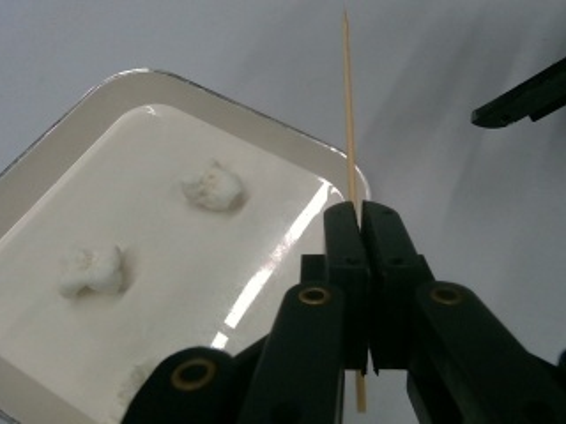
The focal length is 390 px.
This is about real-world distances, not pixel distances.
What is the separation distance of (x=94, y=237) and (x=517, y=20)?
27.6cm

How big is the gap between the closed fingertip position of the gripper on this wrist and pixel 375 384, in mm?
73

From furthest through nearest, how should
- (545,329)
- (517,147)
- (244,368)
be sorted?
(517,147)
(545,329)
(244,368)

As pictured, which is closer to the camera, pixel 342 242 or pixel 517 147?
pixel 342 242

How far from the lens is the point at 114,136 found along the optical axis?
8.10 inches

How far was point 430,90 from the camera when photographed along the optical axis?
212mm

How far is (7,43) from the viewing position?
9.52 inches

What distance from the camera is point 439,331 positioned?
0.059 metres

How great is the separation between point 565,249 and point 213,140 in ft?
0.587

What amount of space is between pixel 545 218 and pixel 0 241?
0.253 meters

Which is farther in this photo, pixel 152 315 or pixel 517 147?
pixel 517 147

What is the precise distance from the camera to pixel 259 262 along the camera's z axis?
0.172 m

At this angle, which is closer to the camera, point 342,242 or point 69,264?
point 342,242

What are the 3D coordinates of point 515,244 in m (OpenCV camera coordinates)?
(0.109, 0.015, 0.170)

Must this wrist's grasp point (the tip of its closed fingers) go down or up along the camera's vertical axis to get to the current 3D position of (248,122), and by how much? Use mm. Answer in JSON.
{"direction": "up", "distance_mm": 52}

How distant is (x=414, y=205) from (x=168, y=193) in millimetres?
119

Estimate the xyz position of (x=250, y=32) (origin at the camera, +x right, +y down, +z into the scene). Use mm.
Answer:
(-20, -111, 240)

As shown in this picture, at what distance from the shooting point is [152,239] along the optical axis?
0.180m

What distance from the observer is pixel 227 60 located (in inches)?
9.04

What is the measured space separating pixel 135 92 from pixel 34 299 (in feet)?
0.357

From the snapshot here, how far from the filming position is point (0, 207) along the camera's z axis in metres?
0.180

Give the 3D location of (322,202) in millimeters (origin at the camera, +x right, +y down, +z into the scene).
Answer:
(19, -5, 183)

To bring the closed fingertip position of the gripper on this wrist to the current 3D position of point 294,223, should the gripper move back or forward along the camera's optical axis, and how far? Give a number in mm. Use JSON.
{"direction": "forward", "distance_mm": 67}

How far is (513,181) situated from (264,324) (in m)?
0.141

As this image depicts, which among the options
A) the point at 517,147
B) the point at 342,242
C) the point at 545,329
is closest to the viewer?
the point at 342,242

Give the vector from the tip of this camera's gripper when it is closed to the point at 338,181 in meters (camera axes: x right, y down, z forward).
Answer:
(0.007, -0.022, 0.070)

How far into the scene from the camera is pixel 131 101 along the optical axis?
0.209 m
